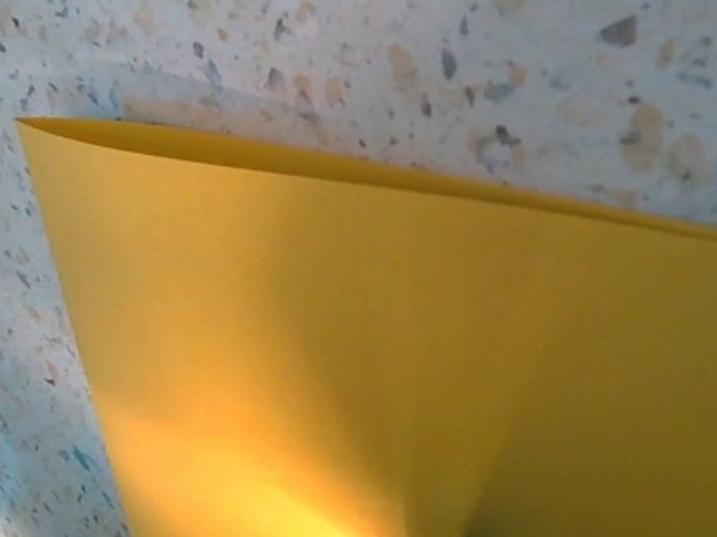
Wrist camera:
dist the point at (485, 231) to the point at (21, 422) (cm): 12.2
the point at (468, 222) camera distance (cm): 7.1
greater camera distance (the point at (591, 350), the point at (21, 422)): point at (21, 422)
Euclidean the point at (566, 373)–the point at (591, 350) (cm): 0.4
